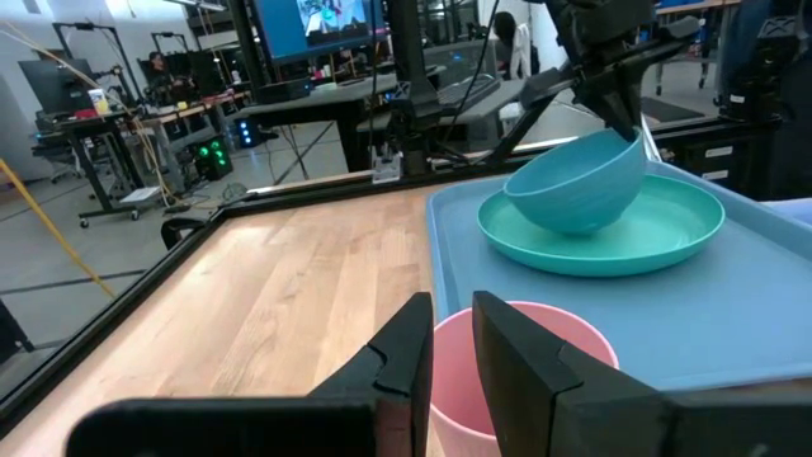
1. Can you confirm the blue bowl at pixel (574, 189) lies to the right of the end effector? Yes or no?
Yes.
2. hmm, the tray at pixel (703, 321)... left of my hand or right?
right
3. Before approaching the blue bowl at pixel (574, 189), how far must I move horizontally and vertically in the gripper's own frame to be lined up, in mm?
149 right and 41 down
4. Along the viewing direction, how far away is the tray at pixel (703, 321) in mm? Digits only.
318
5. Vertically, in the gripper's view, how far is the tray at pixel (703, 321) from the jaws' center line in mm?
118 down
